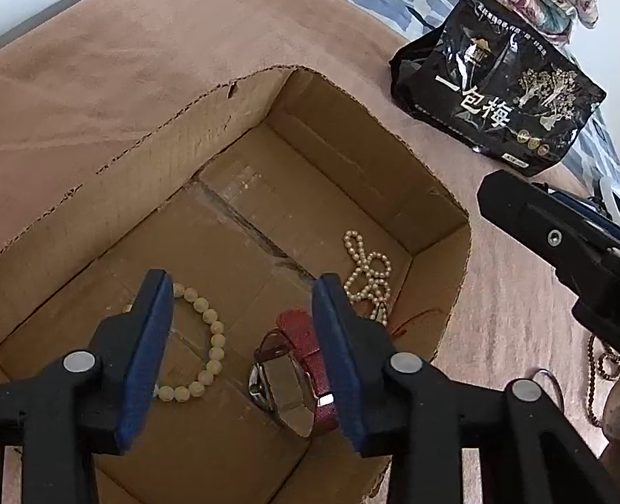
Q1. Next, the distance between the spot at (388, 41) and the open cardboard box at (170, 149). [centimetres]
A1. The distance is about 36.5 cm.

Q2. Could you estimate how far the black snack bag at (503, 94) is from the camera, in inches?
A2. Roughly 15.4 in from the viewpoint.

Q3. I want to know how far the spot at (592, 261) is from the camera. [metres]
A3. 0.100 m or so.

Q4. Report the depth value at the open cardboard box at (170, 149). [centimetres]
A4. Roughly 20.2 cm from the viewpoint.

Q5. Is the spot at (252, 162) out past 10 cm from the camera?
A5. Yep

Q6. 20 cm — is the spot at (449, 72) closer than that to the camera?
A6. Nope

